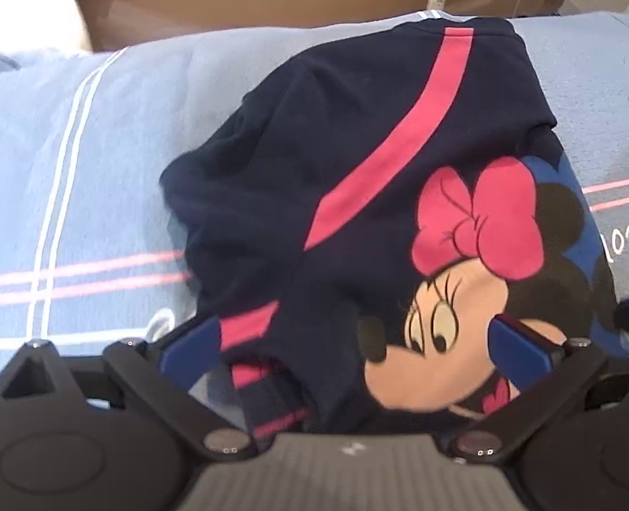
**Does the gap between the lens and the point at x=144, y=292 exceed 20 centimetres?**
Yes

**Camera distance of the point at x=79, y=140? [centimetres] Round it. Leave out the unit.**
31

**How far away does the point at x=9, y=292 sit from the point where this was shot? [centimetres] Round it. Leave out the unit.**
26

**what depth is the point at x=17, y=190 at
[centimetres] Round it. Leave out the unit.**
29

